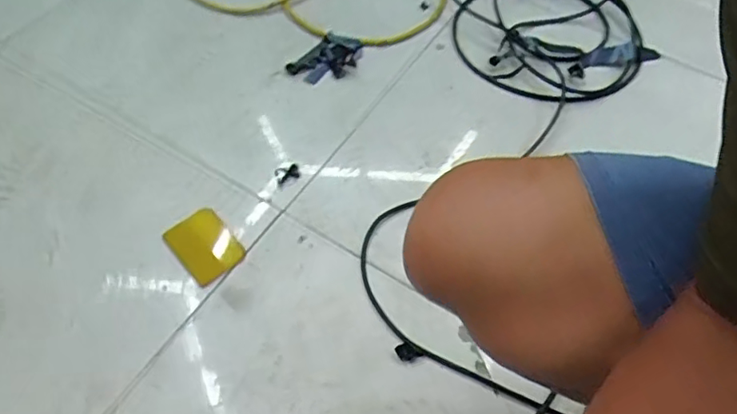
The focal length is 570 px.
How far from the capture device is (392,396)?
2.205 feet

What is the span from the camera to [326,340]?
28.00 inches

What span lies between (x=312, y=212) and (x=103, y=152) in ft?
1.09

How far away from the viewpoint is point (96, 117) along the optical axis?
93.0 cm

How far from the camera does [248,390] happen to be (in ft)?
2.23

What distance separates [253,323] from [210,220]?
17.0cm

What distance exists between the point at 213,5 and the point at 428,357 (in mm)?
710

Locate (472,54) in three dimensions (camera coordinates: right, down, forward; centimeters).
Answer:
(17.2, -25.1, 94.0)

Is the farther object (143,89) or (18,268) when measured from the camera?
(143,89)

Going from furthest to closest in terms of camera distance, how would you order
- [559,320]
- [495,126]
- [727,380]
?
[495,126]
[559,320]
[727,380]

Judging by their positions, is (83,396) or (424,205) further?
(83,396)

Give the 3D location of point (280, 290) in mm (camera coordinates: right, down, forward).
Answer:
(-115, 109, 741)

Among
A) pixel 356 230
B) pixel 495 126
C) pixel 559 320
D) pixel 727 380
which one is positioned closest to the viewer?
pixel 727 380

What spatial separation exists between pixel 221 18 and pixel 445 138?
0.47m

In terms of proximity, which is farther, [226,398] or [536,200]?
[226,398]

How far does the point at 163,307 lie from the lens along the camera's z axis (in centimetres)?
74.8

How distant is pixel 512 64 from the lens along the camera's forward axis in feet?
3.03

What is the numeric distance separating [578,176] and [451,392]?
1.227ft

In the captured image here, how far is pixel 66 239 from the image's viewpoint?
0.84 metres

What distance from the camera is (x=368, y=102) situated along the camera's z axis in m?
0.92

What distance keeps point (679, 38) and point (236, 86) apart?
0.94 metres

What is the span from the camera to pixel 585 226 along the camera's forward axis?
364mm

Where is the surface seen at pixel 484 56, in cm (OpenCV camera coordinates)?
(19.1, -24.9, 94.2)
